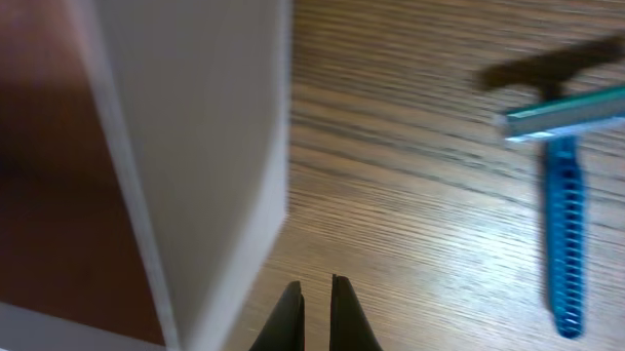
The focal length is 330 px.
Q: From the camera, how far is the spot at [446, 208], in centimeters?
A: Its depth is about 14.6 cm.
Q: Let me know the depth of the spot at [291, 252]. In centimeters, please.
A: Its depth is about 17.9 cm.
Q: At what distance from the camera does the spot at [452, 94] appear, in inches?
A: Roughly 4.8 in.
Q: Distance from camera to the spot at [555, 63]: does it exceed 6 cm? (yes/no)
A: Yes
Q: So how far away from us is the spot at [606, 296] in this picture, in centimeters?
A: I'd say 14.8 cm.
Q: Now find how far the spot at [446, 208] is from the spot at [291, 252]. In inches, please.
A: Best guess: 3.2 in.
